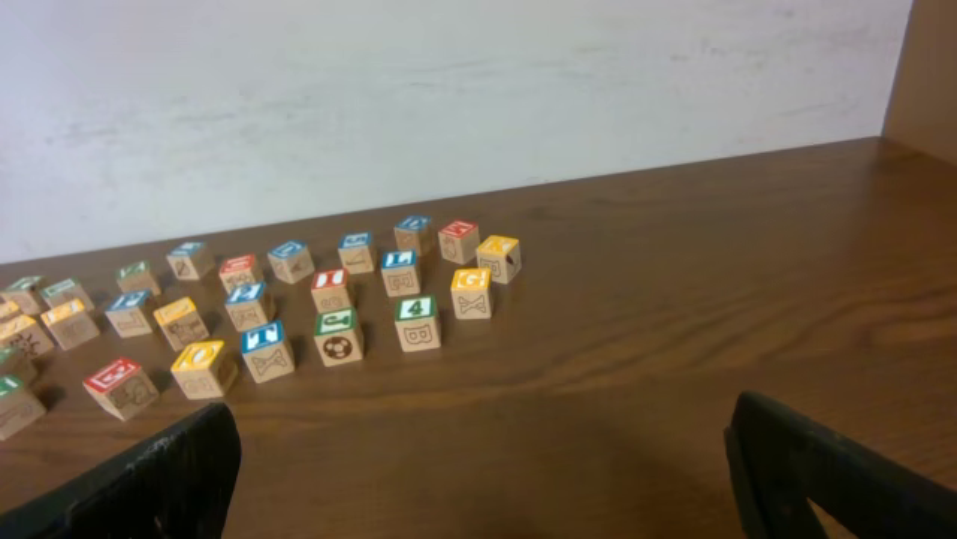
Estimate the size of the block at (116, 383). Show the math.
Real size ≈ 4.0 cm
Opposite edges: (106, 367), (137, 413)
Size in pixels = sqrt((137 - 106)^2 + (413 - 367)^2) = 55 px
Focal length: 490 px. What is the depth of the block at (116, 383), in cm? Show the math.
Distance from the camera = focal length * real size / size in pixels = 490 * 4.0 / 55 = 35.6 cm
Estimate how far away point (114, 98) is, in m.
0.54
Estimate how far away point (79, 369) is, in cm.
40.9
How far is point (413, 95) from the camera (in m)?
0.56
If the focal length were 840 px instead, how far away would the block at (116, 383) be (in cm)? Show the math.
Distance from the camera = focal length * real size / size in pixels = 840 * 4.0 / 55 = 61.1 cm
